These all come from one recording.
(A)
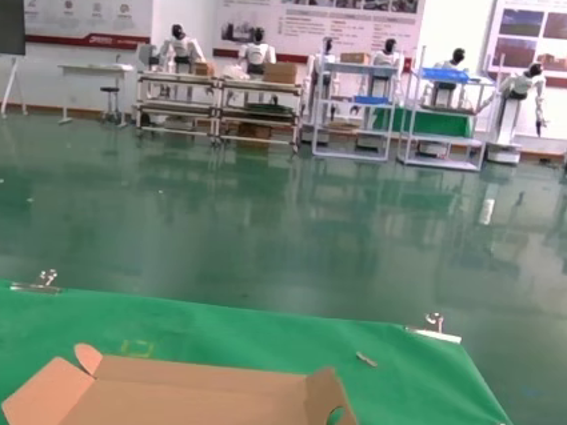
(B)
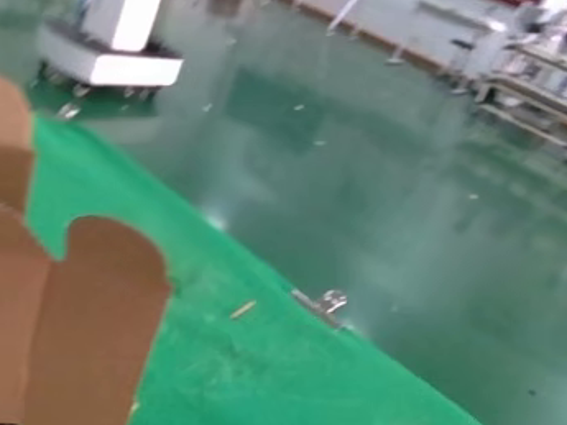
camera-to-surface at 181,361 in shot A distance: 60.7 cm
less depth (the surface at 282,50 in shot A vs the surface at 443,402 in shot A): the surface at 443,402 in shot A
